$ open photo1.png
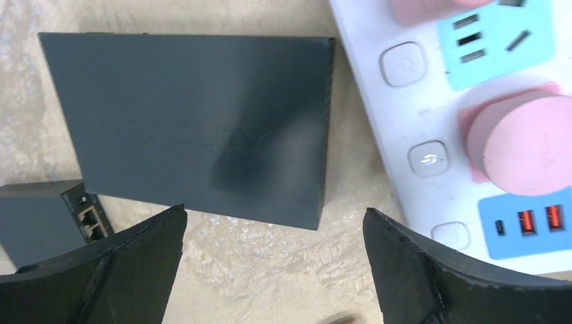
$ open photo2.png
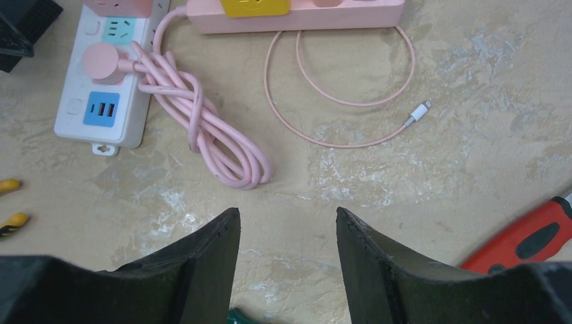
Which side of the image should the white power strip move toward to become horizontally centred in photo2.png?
right

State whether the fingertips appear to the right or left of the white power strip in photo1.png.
left

